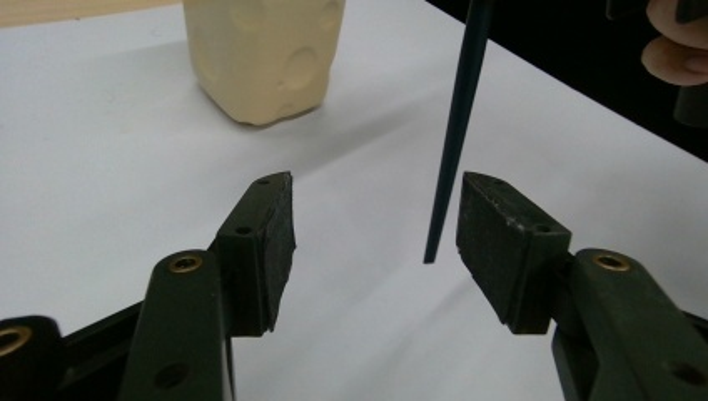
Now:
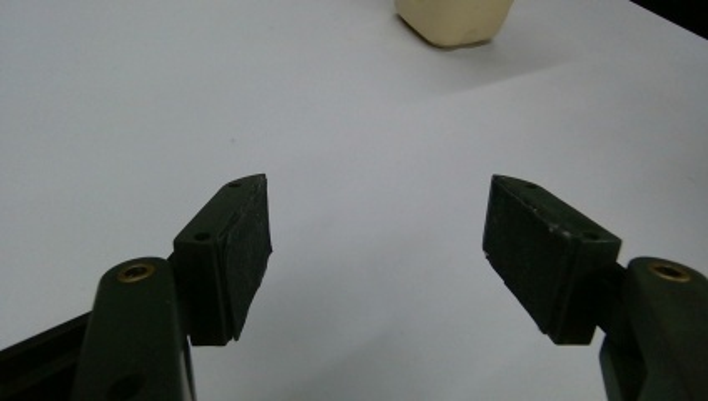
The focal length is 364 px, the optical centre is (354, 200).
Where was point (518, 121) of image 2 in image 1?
[344, 223]
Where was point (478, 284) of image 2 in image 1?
out of view
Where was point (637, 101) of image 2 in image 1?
[480, 162]
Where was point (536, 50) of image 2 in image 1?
[375, 110]
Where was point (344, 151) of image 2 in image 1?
hidden
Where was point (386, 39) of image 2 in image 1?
[181, 123]
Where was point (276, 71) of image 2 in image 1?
out of view
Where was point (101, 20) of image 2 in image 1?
out of view
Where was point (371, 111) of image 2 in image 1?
[137, 254]
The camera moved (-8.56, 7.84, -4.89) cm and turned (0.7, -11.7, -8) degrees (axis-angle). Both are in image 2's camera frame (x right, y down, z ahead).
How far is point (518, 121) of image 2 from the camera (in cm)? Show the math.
Match in image 1: (344, 223)
Lens distortion: small
With the camera's turn undone = (344, 223) rotated by (-0.7, 11.7, 8) degrees = (415, 231)
Parallax in y = 231 - 121 = 110 px
Pixels from centre = 231 - 200 = 31 px
Depth = (focal length × move down - pixels from centre × move ahead) / parallax = (364 × 7.84 - 31 × (-4.89)) / 110 = (2853.76 - (-151.59)) / 110 = 3005.35 / 110 = 27.3 cm
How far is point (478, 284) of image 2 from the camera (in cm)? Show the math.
Match in image 1: out of view, so can't triangulate
Depth by eye ≈ 17.8 cm
